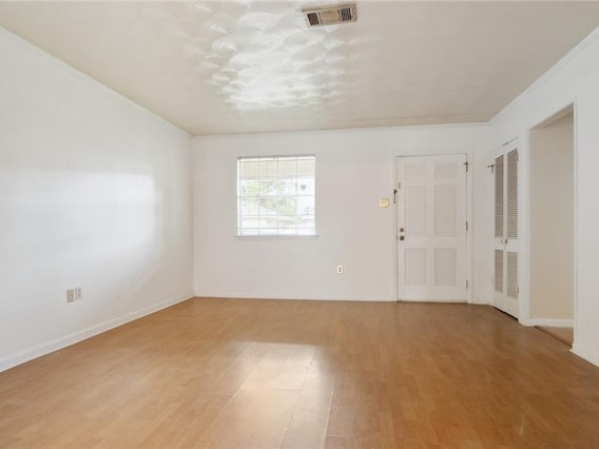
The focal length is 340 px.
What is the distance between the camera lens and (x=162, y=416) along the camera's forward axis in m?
2.03

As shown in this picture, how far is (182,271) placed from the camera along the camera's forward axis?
5438mm

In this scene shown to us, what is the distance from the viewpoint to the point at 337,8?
234cm

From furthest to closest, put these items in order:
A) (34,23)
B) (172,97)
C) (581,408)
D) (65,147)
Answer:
(172,97)
(65,147)
(34,23)
(581,408)

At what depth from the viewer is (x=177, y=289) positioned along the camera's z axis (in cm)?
527

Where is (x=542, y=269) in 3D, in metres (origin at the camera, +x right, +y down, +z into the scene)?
(2.72, 0.50, 3.78)

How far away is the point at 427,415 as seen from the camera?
2.01 meters

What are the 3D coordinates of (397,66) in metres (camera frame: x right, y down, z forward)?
(0.93, -1.50, 3.23)

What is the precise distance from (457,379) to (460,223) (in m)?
3.06

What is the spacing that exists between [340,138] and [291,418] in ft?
13.9

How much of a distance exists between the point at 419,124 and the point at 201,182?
3576 millimetres

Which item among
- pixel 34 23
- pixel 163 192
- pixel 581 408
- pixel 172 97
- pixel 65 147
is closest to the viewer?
pixel 581 408

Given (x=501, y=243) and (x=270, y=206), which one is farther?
(x=270, y=206)

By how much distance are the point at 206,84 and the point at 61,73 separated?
1.31 meters

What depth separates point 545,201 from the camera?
3.79 metres

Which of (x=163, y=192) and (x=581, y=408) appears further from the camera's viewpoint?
(x=163, y=192)

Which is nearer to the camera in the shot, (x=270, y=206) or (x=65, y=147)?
(x=65, y=147)

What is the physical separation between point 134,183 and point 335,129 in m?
2.98

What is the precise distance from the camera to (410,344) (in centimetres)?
328

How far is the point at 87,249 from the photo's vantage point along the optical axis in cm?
352

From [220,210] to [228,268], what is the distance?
968 mm

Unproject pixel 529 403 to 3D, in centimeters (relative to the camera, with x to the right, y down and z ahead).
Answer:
(146, 114, 215)

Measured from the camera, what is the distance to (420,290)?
514cm
